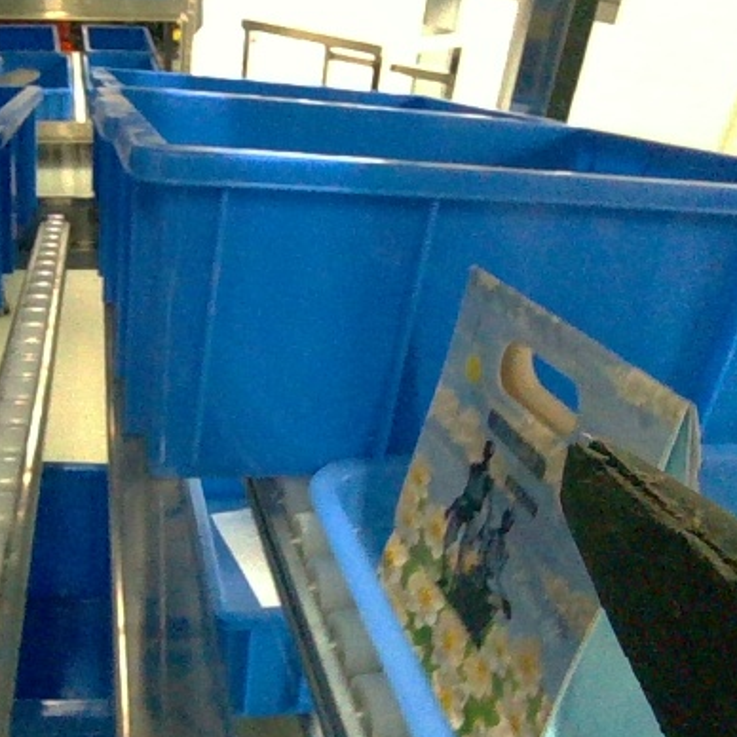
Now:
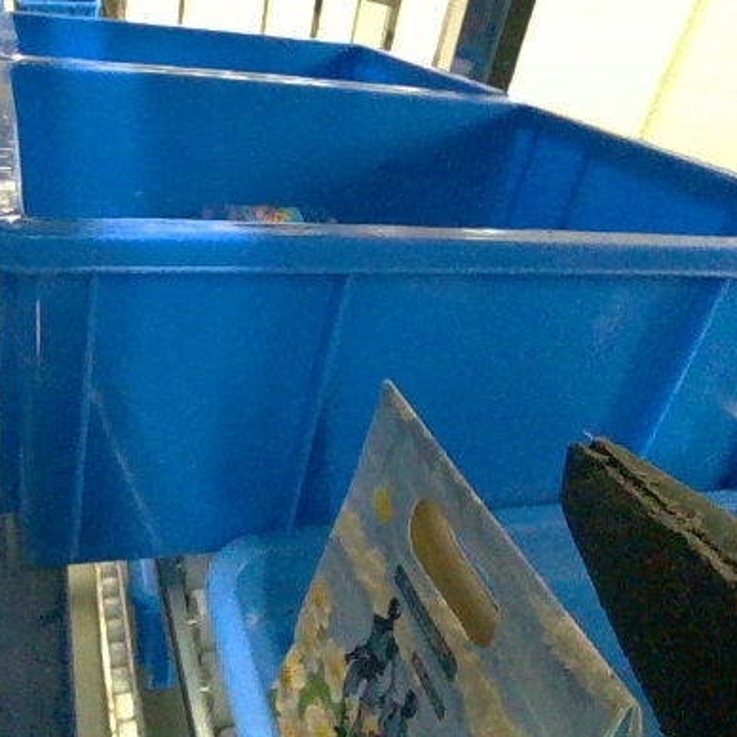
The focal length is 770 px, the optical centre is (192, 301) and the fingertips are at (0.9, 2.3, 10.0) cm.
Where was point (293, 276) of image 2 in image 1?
[388, 199]
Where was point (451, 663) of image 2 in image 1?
[540, 464]
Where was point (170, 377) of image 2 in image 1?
[281, 294]
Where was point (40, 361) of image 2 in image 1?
[177, 272]
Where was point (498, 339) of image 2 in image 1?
[570, 273]
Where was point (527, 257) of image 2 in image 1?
[595, 191]
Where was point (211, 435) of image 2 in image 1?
[316, 356]
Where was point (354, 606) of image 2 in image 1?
[451, 466]
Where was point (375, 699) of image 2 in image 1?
[474, 536]
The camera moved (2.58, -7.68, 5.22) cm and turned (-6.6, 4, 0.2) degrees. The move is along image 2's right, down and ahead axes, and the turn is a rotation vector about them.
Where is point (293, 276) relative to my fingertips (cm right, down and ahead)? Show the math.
Match in image 1: (388, 199)
Lens distortion: small
Without the rotation = (388, 199) rotated by (6.6, -4, -0.2) degrees = (335, 109)
Disparity in y = 109 - 276 = -167 px
Pixels from centre = 109 - 301 = -192 px
Depth = (focal length * move down - pixels from centre * move ahead) / disparity = (770 * (-7.68) - (-192) * 5.22) / (-167) = (-5913.6 - (-1002.24)) / (-167) = -4911.36 / (-167) = 29.4 cm
Right of the camera = (x - centre x) * depth / focal length = (293 - 192) * 29.4 / 770 = 3.9 cm
Down from the camera = (y - centre y) * depth / focal length = (276 - 301) * 29.4 / 770 = -1.0 cm
From the fingertips = (right, down, depth) - fingertips = (3.9, -1.0, 29.4) - (0.9, 2.3, 10.0) = (3.0, -3.3, 19.4) cm
Between the fingers? no
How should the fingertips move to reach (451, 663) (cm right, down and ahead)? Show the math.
Match in image 1: (540, 464)
Lens distortion: small
Without the rotation = (540, 464) rotated by (6.6, -4, -0.2) degrees = (472, 369)
Disparity in y = 369 - 663 = -294 px
Pixels from centre = 369 - 301 = 68 px
Depth = (focal length * move down - pixels from centre * move ahead) / disparity = (770 * (-7.68) - 68 * 5.22) / (-294) = (-5913.6 - 354.96) / (-294) = -6268.56 / (-294) = 21.3 cm
Right of the camera = (x - centre x) * depth / focal length = (451 - 192) * 21.3 / 770 = 7.2 cm
Down from the camera = (y - centre y) * depth / focal length = (663 - 301) * 21.3 / 770 = 10.0 cm
From the fingertips = (right, down, depth) - fingertips = (7.2, 10.0, 21.3) - (0.9, 2.3, 10.0) = (6.3, 7.7, 11.3) cm
Between the fingers? no
